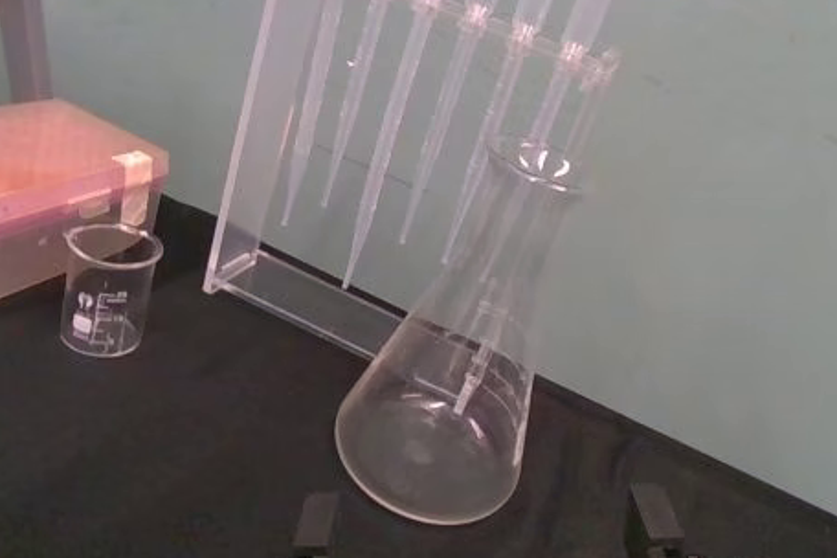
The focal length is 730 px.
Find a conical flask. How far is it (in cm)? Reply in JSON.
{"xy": [432, 421], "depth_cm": 30.0}
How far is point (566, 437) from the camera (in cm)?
38.0
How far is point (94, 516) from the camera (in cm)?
25.2
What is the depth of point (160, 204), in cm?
45.3
